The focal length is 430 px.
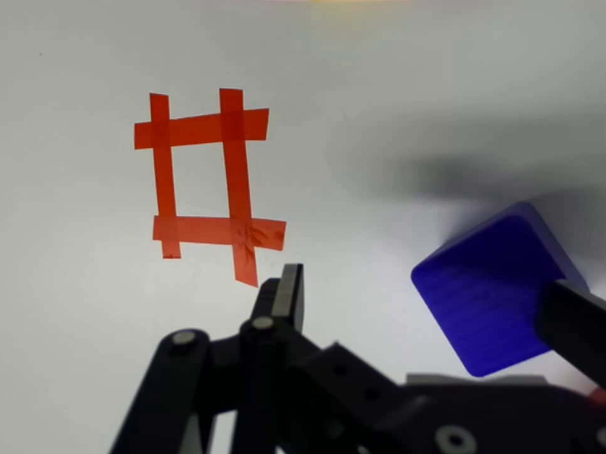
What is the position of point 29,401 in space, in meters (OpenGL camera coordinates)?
(-0.282, -0.181, -0.472)

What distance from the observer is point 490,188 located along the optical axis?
196 mm

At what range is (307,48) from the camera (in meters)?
0.24

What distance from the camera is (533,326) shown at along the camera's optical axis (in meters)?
0.15

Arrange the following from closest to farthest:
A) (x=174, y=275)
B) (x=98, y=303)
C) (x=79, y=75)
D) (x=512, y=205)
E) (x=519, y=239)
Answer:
(x=519, y=239), (x=512, y=205), (x=174, y=275), (x=79, y=75), (x=98, y=303)

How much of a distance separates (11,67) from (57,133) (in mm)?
83

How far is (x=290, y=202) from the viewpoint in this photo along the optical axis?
25.7 centimetres

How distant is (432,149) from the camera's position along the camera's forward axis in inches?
8.17

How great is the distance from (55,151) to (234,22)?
0.695ft

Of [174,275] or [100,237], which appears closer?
[174,275]

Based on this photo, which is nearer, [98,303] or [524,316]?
[524,316]

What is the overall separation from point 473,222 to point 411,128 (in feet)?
0.18

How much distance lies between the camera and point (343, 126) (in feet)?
0.76

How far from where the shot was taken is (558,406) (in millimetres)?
77

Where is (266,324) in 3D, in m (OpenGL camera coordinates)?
(-0.009, -0.025, -0.114)

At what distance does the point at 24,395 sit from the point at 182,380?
0.48 metres

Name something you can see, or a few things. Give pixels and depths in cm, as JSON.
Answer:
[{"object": "blue block", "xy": [480, 297], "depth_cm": 15.9}]

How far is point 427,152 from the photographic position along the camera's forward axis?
0.21 metres
